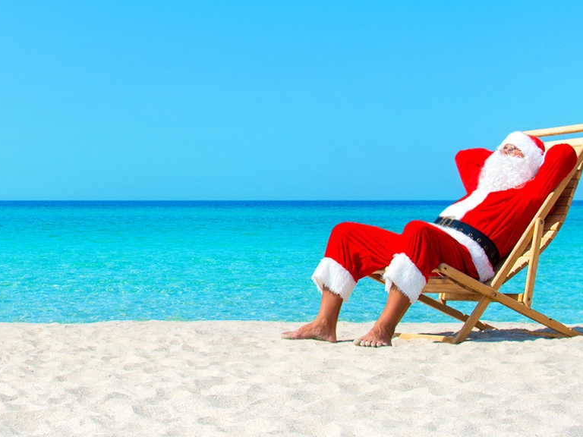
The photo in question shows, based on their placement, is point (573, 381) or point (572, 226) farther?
point (572, 226)

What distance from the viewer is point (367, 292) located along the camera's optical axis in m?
9.00

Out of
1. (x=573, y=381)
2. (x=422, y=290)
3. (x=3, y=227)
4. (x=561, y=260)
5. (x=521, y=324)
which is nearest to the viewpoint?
(x=573, y=381)

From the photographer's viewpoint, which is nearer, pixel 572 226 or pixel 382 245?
pixel 382 245

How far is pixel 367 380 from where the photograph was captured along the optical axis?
3.63 metres

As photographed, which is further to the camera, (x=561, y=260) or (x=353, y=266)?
(x=561, y=260)

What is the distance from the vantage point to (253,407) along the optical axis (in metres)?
3.14

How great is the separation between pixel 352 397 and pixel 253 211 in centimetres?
5919

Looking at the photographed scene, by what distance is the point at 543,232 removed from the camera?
4885 millimetres

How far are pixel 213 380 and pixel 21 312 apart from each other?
4.26 meters

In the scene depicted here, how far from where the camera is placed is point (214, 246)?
56.1 feet

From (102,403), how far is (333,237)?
207cm

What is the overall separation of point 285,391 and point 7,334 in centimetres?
243

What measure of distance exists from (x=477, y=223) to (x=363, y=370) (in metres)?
1.47

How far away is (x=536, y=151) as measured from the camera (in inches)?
209

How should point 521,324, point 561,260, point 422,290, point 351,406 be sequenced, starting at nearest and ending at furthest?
point 351,406 → point 422,290 → point 521,324 → point 561,260

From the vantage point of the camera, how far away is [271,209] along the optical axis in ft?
231

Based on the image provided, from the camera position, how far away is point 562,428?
290 cm

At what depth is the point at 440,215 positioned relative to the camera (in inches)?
199

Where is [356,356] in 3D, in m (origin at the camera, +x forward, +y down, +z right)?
(4.29, 0.70, 0.32)

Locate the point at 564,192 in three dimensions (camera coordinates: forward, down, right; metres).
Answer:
(5.09, -0.15, 1.56)

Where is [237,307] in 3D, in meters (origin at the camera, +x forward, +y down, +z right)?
(7.83, 0.84, -0.51)

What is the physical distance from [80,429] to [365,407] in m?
1.06
